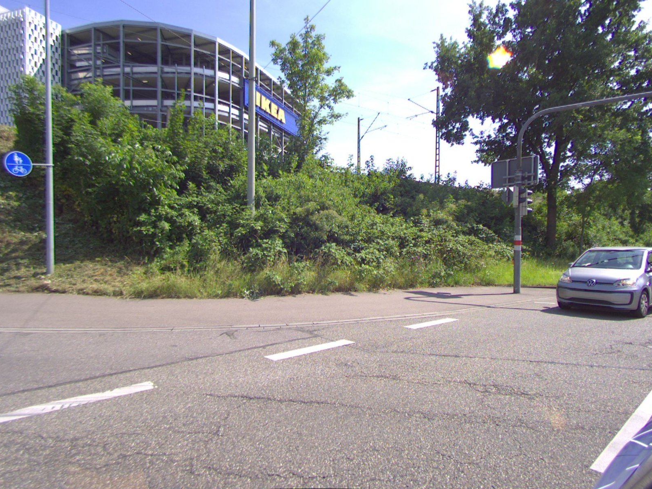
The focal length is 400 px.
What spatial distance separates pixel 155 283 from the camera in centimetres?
979

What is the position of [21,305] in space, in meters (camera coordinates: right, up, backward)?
(-6.57, -1.26, -8.60)

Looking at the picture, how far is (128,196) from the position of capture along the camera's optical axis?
12.6 meters

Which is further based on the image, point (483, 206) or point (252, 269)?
point (483, 206)

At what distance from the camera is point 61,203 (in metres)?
13.5

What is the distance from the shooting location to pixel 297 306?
29.8 feet

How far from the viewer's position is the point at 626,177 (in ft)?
73.4

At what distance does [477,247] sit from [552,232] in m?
16.5

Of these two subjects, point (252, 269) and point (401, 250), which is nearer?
point (252, 269)

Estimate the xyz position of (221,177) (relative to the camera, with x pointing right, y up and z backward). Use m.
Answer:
(-4.25, 2.64, -16.36)

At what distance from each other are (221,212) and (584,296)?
975 cm

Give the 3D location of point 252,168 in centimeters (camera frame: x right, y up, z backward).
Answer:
(-300, 298, -1637)

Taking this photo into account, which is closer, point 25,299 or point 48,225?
point 25,299

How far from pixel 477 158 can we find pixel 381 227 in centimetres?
2348

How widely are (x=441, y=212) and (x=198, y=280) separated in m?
11.4

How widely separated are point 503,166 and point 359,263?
5.60 meters

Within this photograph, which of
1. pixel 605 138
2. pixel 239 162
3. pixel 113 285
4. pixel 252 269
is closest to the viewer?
pixel 113 285

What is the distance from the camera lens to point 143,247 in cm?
1226

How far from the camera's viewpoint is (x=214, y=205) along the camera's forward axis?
43.0ft

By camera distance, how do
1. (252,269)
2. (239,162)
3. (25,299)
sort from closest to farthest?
(25,299), (252,269), (239,162)

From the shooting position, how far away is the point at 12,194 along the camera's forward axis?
13284 mm

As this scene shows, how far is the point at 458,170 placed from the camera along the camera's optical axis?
25322mm

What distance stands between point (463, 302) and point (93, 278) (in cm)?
947
